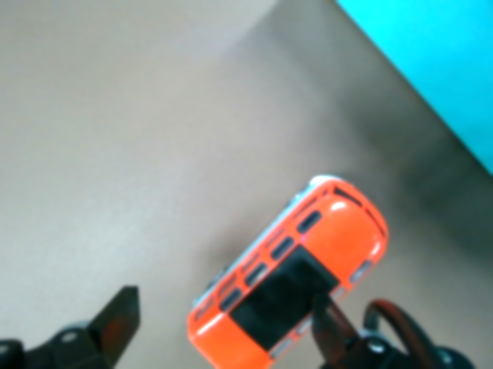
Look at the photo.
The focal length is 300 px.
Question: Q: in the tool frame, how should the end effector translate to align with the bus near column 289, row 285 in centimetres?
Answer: right: 3.2; up: 1.0

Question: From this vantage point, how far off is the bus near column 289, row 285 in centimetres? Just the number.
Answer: 15.2

